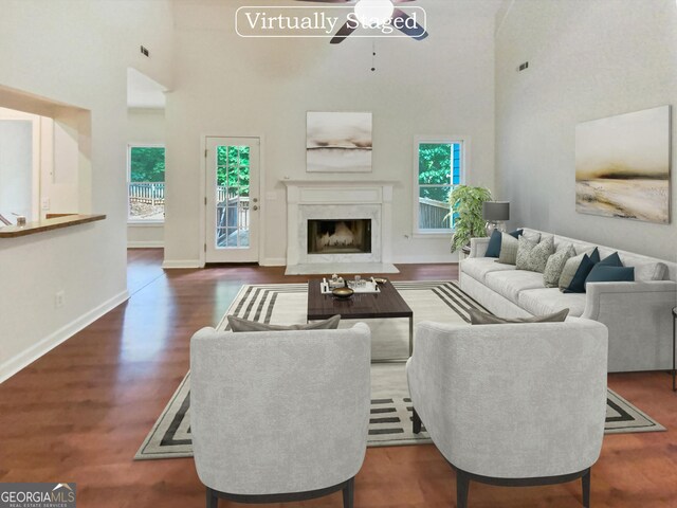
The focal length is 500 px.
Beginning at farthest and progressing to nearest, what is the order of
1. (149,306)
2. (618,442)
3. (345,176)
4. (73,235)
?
(345,176) → (149,306) → (73,235) → (618,442)

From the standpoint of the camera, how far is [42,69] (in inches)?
150

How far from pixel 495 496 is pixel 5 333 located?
3238mm

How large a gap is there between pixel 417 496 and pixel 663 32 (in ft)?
13.7

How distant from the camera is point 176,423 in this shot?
2715mm

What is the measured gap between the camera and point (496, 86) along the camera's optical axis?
25.9 ft

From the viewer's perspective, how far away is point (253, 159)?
25.8 feet

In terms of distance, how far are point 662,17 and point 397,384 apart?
12.2ft

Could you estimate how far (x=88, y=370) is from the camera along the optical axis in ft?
11.5

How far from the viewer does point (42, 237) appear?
3875 millimetres

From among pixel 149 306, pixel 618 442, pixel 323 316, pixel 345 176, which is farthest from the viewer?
pixel 345 176

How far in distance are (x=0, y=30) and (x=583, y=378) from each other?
3.94m

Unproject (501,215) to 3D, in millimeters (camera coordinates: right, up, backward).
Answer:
(2145, 507, -6512)

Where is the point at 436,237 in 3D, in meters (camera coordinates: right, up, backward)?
(1.62, 0.27, -8.20)

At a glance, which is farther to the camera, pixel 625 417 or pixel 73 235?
pixel 73 235

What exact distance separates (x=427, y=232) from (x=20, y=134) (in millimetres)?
5733

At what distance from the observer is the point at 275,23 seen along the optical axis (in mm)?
7688

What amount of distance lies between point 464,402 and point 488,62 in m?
7.34

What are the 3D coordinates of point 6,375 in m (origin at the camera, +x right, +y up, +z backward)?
(-2.24, -0.82, -3.35)

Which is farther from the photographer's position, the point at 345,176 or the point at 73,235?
the point at 345,176

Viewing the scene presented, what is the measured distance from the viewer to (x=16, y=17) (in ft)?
11.3

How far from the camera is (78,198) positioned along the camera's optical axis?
485cm

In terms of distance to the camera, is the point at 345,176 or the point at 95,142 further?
the point at 345,176
